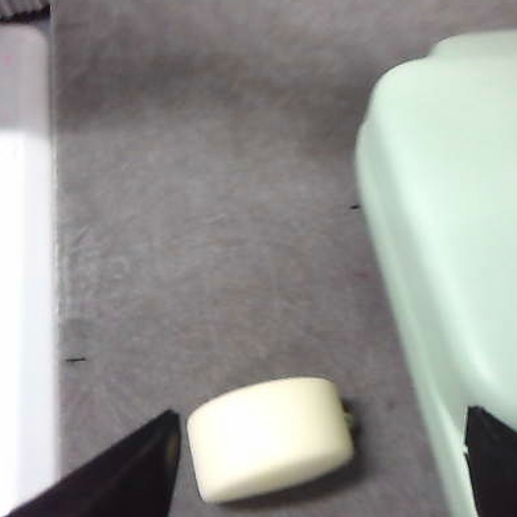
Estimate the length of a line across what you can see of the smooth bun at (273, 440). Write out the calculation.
Actual span ~ 4.5 cm
Edges: (260, 384), (285, 491)
Span in pixels = sqrt((285 - 260)**2 + (491 - 384)**2) = 110 px
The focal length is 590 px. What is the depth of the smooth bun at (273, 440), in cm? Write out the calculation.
Distance from the camera = focal length * actual span / span in pixels = 590 * 4.5 / 110 = 24.1 cm
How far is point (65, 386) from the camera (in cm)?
26.3
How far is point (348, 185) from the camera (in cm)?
32.6
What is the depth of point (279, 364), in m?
0.28
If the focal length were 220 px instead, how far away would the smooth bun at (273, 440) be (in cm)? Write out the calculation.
Distance from the camera = focal length * actual span / span in pixels = 220 * 4.5 / 110 = 9.0 cm
